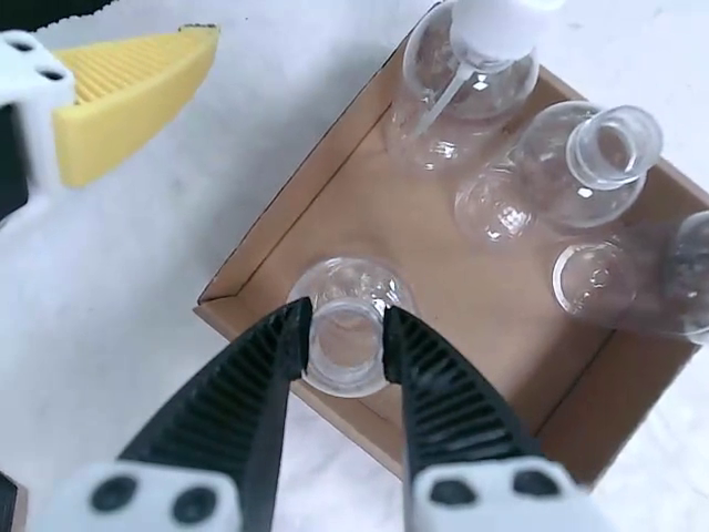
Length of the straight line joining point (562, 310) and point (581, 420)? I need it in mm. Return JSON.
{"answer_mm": 51}
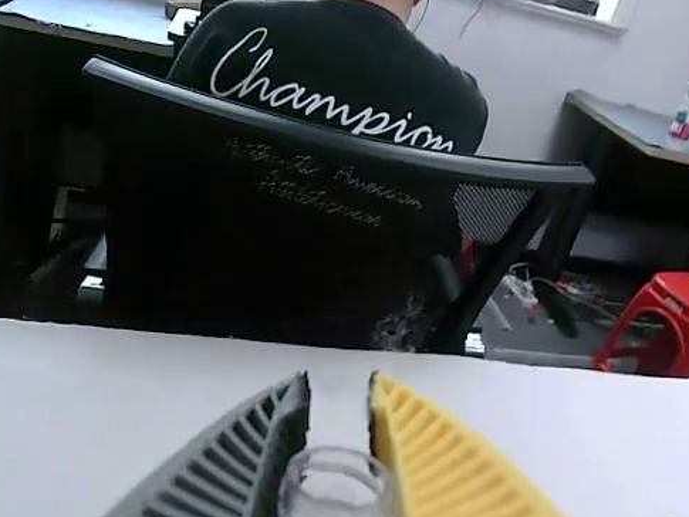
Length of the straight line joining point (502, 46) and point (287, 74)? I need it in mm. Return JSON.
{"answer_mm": 1683}
